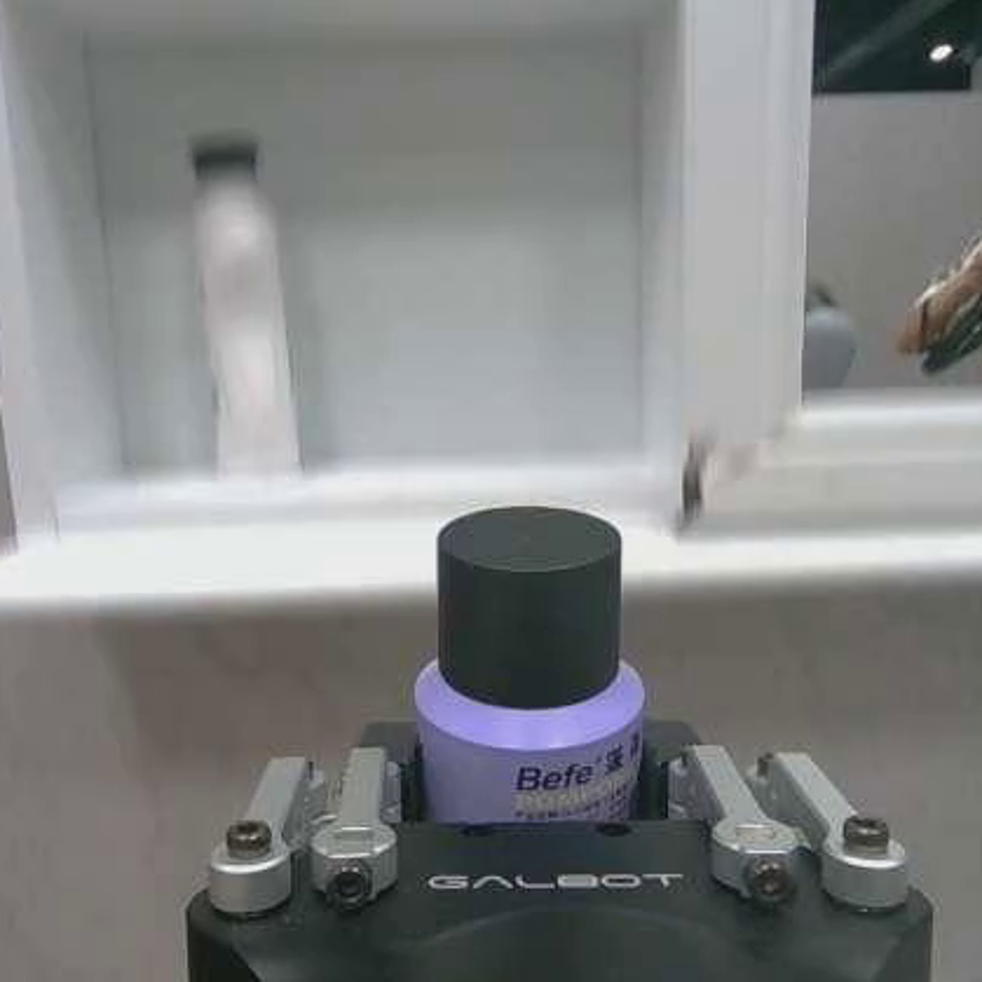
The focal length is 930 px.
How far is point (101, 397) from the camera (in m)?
0.441
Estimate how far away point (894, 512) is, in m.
0.378
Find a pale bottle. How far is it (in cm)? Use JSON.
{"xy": [244, 308], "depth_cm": 40.7}
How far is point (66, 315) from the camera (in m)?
0.408
